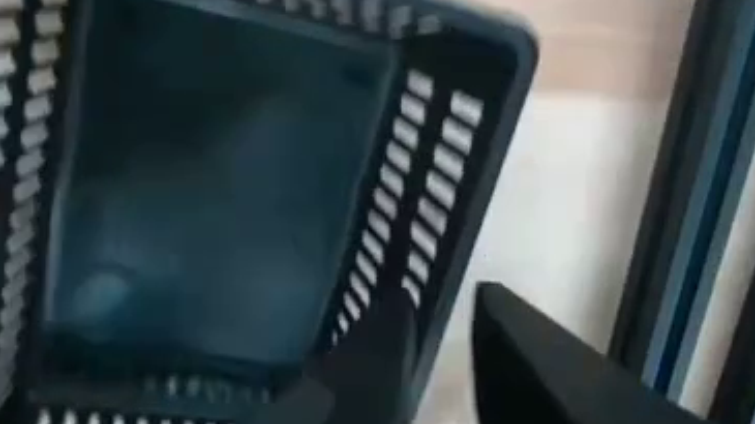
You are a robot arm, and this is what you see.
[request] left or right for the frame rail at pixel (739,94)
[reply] right
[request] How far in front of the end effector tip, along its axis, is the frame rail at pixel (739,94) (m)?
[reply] 0.112
